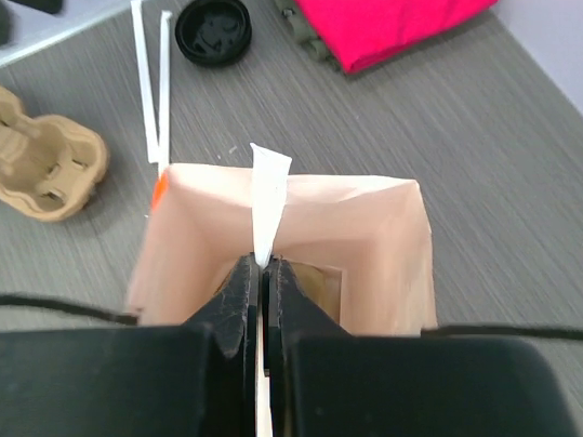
d(the surface at 540,179, the surface at 217,9) - 42 cm
depth to the surface at 212,35 - 50 cm
dist the surface at 267,272 to the surface at 482,227 - 38 cm
